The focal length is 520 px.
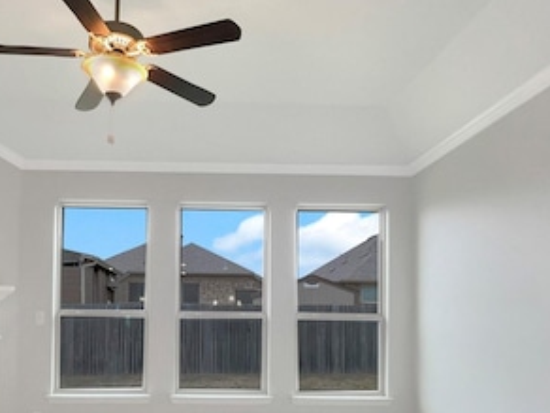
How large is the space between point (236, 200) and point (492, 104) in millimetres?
2035

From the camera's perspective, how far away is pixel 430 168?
452 centimetres

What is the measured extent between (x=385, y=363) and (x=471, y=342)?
1.05 meters

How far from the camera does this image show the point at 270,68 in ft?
11.7

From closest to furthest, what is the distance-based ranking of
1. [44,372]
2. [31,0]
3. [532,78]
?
[31,0]
[532,78]
[44,372]

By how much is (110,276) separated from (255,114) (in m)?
1.85

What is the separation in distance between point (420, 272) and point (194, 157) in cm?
212

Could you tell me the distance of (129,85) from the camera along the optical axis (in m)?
2.34

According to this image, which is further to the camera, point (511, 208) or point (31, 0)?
point (511, 208)

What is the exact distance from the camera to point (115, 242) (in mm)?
4528

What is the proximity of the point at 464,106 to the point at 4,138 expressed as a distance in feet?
11.2

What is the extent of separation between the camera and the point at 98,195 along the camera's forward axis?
4.41 meters

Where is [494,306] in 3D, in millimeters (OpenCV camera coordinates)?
(1368, 662, 3452)

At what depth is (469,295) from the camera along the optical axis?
374cm

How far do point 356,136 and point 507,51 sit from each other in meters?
1.43

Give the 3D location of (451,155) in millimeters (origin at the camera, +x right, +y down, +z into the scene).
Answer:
(1274, -331, 4214)

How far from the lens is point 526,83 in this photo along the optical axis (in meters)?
3.33

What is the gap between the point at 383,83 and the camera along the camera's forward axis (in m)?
3.88

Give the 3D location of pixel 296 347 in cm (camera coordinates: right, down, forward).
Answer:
(18, 124, 444)

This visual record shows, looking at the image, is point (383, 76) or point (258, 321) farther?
point (258, 321)

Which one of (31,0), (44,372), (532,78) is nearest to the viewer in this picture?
(31,0)

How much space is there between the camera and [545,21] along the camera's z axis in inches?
117
